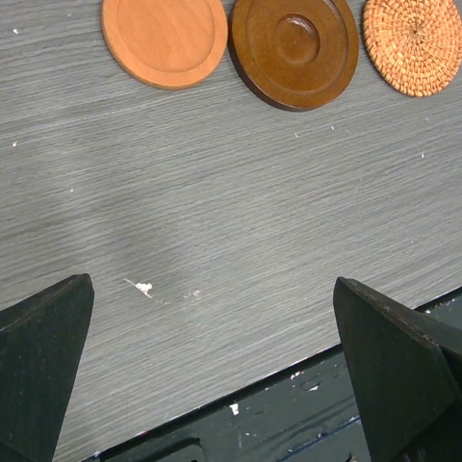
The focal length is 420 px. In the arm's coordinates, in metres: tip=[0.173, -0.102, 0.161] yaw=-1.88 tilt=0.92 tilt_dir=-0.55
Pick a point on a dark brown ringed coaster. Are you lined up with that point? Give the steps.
Dark brown ringed coaster: pixel (295, 36)
Where the gripper would land if it went straight down: (147, 259)
Error right in the picture ~ 0.111 m
Error up in the picture ~ 0.174 m
Picture right, in the arm's axes = (cos(yaw), sin(yaw)) = (cos(-1.88), sin(-1.88)) = (-0.304, -0.953)
Picture up, in the arm's axes = (-sin(yaw), cos(yaw)) = (0.953, -0.304)
Move = error right * picture right + error up * picture up = 0.111 * (-0.304, -0.953) + 0.174 * (0.953, -0.304) = (0.132, -0.159) m
Goal = tip + move = (0.173, -0.102) + (0.132, -0.159) = (0.305, -0.261) m
Length of the move = sqrt(0.132**2 + (-0.159)**2) = 0.207 m
Lined up (within 0.02 m)? 0.207 >= 0.02, so no
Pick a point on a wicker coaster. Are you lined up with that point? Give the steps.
Wicker coaster: pixel (413, 28)
Where the gripper would land if it went straight down: (147, 259)
Error right in the picture ~ 0.226 m
Error up in the picture ~ 0.199 m
Picture right, in the arm's axes = (cos(yaw), sin(yaw)) = (cos(-1.88), sin(-1.88)) = (-0.304, -0.953)
Picture up, in the arm's axes = (-sin(yaw), cos(yaw)) = (0.953, -0.304)
Move = error right * picture right + error up * picture up = 0.226 * (-0.304, -0.953) + 0.199 * (0.953, -0.304) = (0.121, -0.276) m
Goal = tip + move = (0.173, -0.102) + (0.121, -0.276) = (0.294, -0.378) m
Length of the move = sqrt(0.121**2 + (-0.276)**2) = 0.301 m
Lined up (within 0.02 m)? 0.301 >= 0.02, so no
